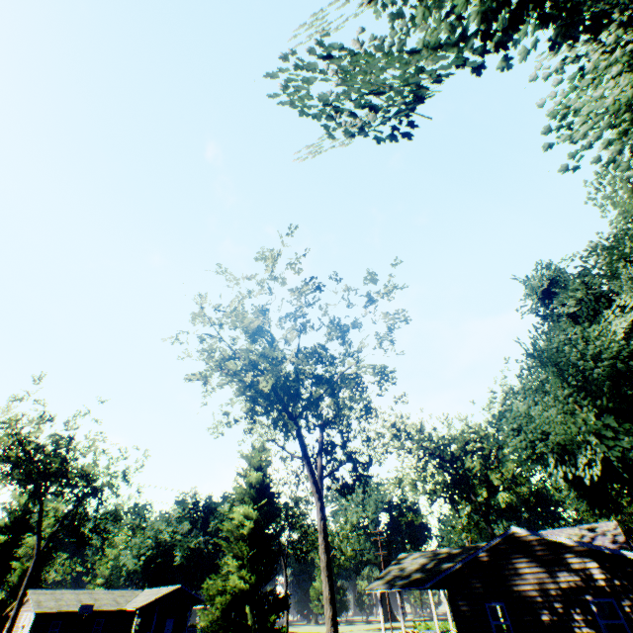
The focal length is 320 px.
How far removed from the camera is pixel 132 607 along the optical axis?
41.1 m

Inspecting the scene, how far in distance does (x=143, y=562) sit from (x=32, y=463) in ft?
136

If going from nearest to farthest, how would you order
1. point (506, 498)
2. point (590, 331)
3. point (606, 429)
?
1. point (590, 331)
2. point (606, 429)
3. point (506, 498)

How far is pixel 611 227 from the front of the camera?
21406 mm

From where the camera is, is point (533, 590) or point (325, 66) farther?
point (533, 590)

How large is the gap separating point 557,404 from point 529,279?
1010 centimetres

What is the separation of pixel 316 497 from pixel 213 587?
14.6m

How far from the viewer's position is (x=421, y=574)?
21.2m

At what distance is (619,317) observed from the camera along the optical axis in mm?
18031

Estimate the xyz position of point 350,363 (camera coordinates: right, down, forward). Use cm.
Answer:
(264, 363, 2447)

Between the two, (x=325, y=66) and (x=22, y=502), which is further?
(x=22, y=502)

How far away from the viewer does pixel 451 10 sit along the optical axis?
795 cm

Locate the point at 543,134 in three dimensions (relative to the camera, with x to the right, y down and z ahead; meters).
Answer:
(8.04, -6.46, 11.21)

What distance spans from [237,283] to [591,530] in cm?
6113

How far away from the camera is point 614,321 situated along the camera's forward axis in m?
18.4

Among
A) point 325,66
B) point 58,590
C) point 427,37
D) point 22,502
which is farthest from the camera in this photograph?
point 22,502

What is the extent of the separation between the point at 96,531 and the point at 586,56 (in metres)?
51.9

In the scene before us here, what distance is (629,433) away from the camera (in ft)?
65.8

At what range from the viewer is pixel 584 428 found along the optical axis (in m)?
21.2

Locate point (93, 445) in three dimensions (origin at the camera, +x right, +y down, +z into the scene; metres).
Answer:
(-22.68, 13.13, 32.19)

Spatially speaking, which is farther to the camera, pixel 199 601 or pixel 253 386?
pixel 199 601

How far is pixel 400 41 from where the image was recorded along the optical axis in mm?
9422

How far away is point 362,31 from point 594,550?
2466cm
